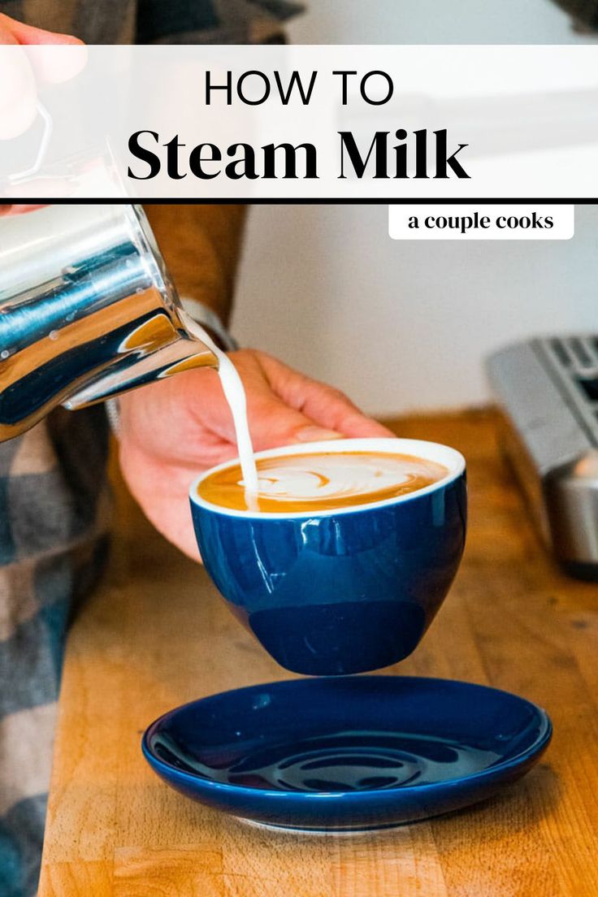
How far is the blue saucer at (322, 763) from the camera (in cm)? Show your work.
Endpoints: (141, 747), (546, 747)
Real size ≈ 16.2 cm
Size in pixels = 546 - 141 = 405 px
Focal length ≈ 1940 px
Depth = focal length * real size / size in pixels = 1940 * 16.2 / 405 = 77.6 cm
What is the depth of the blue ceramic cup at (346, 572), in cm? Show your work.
Endpoints: (193, 525), (467, 525)
Real size ≈ 10.7 cm
Size in pixels = 467 - 193 = 274 px
Depth = focal length * real size / size in pixels = 1940 * 10.7 / 274 = 75.8 cm
